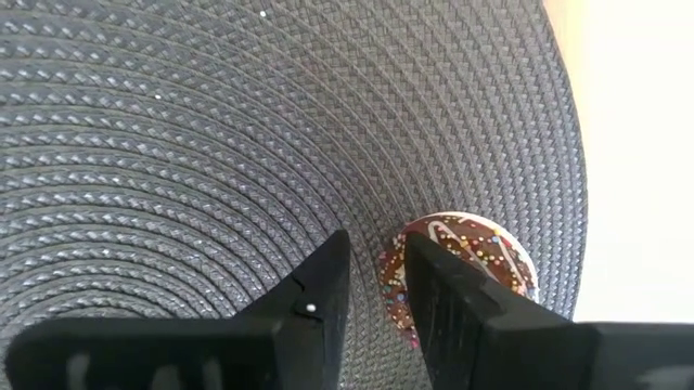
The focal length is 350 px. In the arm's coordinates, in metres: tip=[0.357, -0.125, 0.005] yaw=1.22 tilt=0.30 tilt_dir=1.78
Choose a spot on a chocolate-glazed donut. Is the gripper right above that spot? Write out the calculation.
Chocolate-glazed donut: pixel (463, 232)
Where the gripper would land: (373, 247)
Error right in the image ≈ 0.025 m
Error up in the image ≈ 0.007 m
Image right, in the arm's axes = (cos(yaw), sin(yaw)) = (cos(1.22), sin(1.22)) = (0.344, 0.939)
Image up, in the arm's axes = (-sin(yaw), cos(yaw)) = (-0.939, 0.344)
Move = error right × image right + error up × image up = 0.025 × (0.344, 0.939) + 0.007 × (-0.939, 0.344) = (0.002, 0.026) m
Target = tip + move = (0.357, -0.125) + (0.002, 0.026) = (0.359, -0.099) m
Length of the move = √(0.002² + 0.026²) = 0.026 m
Lined up (within 0.02 m)? 0.026 ≥ 0.02, so no
